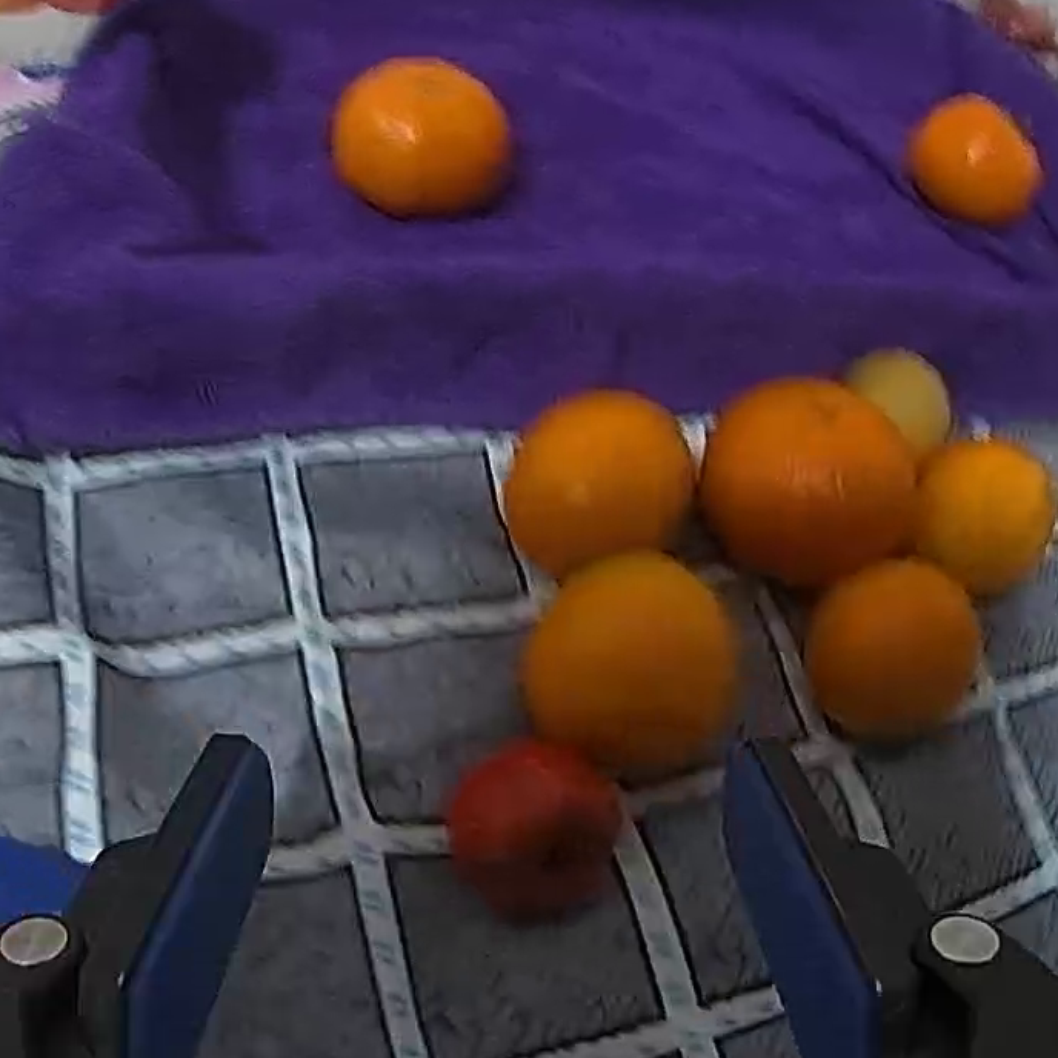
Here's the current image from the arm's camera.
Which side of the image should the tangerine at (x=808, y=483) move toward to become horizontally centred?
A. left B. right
A

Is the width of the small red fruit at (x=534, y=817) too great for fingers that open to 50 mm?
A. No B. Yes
A

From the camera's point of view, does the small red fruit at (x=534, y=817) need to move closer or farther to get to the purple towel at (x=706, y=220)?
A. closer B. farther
B

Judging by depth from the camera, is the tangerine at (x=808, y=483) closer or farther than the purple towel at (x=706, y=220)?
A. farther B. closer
B

